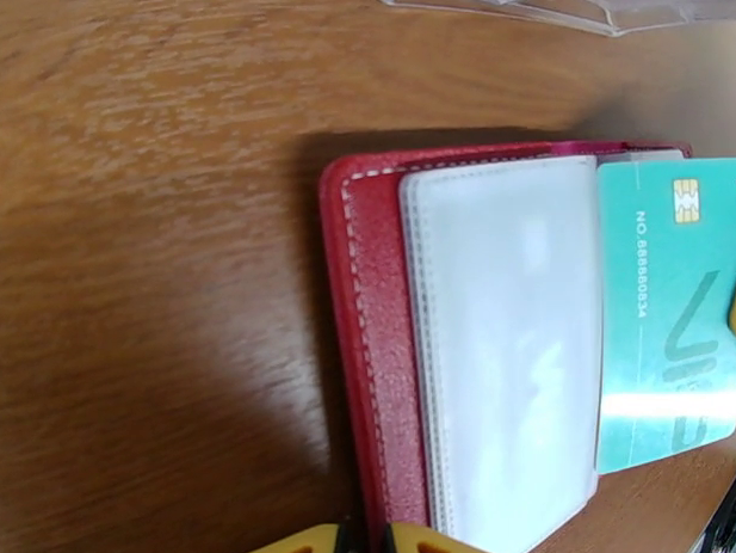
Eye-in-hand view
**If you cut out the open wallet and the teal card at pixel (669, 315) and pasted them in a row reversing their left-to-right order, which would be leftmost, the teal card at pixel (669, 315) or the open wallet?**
the teal card

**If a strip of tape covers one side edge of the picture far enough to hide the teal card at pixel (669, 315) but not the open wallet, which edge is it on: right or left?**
right

